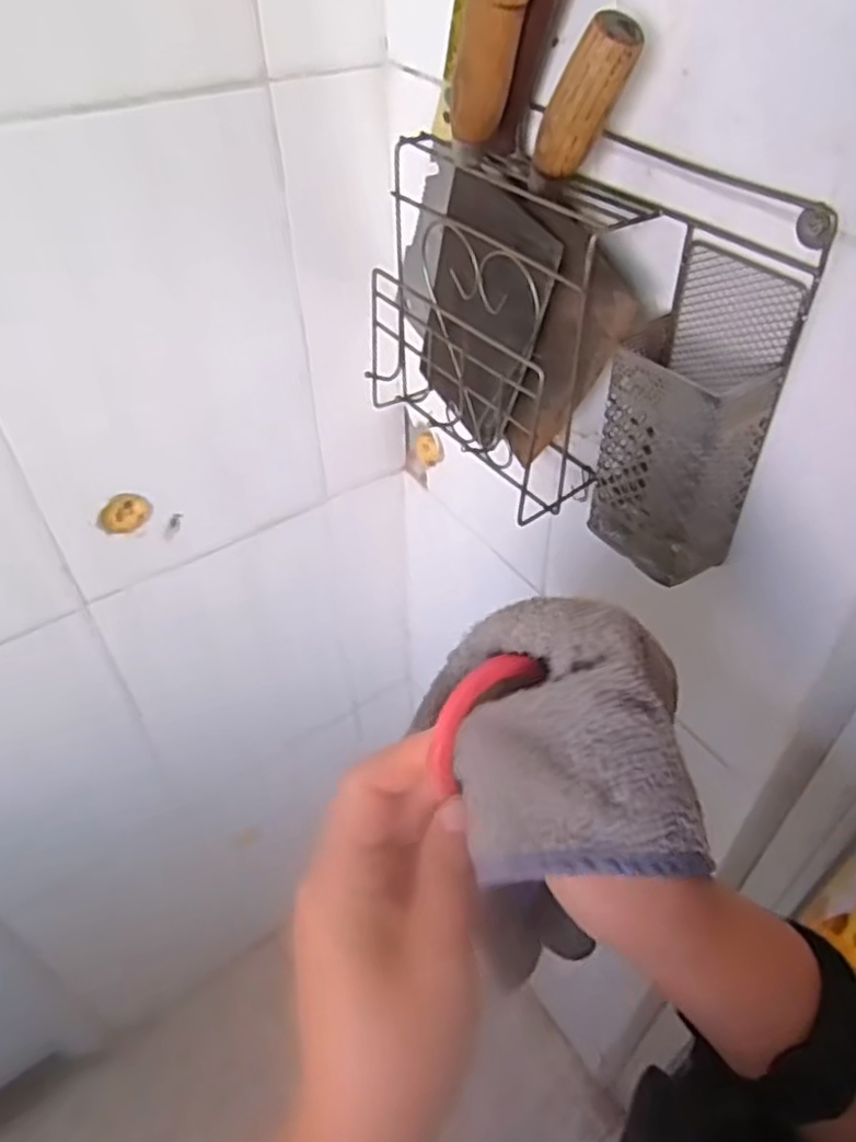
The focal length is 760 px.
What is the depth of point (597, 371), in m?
0.45
